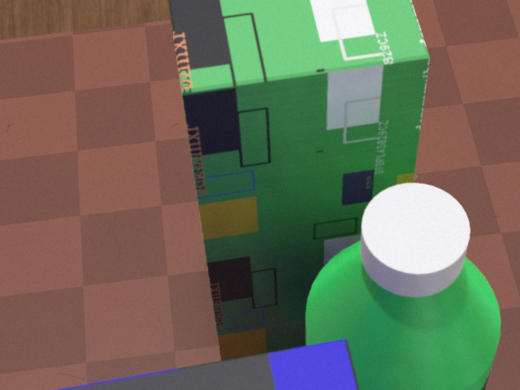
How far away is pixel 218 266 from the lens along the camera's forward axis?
0.400 m

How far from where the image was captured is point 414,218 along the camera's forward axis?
1.031 ft

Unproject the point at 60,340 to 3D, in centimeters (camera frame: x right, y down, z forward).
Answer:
(-8.7, 6.3, 49.1)

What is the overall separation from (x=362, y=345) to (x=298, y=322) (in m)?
0.112

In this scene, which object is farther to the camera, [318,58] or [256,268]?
[256,268]

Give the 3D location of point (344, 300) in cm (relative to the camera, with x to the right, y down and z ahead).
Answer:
(2.5, 3.2, 33.7)

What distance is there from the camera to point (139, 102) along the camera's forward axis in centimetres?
56.4

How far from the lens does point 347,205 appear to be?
0.380 meters

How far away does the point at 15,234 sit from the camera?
1.714ft

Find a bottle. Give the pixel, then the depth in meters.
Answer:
(409, 296), 0.319 meters

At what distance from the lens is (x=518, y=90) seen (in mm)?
560

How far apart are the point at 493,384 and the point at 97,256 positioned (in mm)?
185

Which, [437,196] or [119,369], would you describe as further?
[119,369]

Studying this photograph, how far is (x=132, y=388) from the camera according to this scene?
28.4cm

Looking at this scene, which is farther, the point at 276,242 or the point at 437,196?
the point at 276,242

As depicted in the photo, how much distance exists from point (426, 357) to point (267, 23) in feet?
0.357

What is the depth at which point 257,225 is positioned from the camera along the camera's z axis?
0.382 m

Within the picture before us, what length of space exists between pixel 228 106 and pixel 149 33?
0.899 ft
